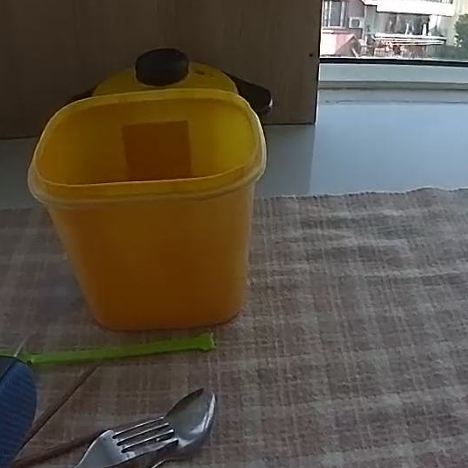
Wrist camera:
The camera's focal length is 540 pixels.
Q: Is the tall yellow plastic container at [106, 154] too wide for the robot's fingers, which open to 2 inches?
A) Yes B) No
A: A
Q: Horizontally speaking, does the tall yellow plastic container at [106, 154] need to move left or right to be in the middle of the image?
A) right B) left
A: A
